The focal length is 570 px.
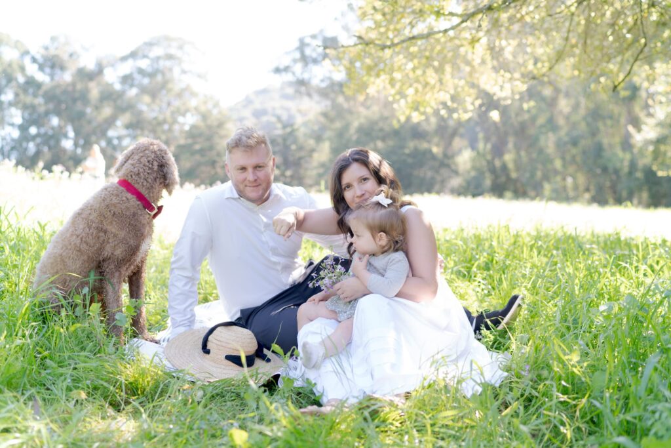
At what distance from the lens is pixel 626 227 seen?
8.14 metres

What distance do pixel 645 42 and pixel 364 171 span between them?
4814mm

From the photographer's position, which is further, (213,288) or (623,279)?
(213,288)

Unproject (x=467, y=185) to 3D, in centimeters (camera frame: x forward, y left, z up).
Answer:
(3712, -858, 247)

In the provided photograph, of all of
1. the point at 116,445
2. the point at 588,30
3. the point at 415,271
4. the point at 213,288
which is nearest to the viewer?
the point at 116,445

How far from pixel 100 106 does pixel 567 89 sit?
29.6 m

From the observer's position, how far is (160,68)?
40.9 metres

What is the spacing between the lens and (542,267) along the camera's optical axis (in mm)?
5113

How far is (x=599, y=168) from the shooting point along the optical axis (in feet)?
106

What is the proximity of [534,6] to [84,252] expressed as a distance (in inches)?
250

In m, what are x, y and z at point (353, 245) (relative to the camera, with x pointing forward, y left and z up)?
(3.68, -0.12, -0.14)

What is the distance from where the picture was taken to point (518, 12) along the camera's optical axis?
716cm

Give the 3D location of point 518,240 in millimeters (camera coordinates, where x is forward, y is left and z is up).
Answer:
(6152, -1973, -176)

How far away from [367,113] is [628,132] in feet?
52.5

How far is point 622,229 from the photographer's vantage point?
7980 millimetres

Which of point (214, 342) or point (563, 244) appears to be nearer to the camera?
point (214, 342)

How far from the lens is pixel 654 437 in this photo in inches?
92.9

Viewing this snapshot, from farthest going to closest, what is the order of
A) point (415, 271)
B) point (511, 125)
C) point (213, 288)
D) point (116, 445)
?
point (511, 125), point (213, 288), point (415, 271), point (116, 445)

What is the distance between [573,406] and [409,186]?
35.2 meters

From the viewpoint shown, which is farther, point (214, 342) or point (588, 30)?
point (588, 30)

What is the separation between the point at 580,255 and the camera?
17.3 ft

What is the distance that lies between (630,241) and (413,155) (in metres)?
31.2

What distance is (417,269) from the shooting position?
3.37 meters
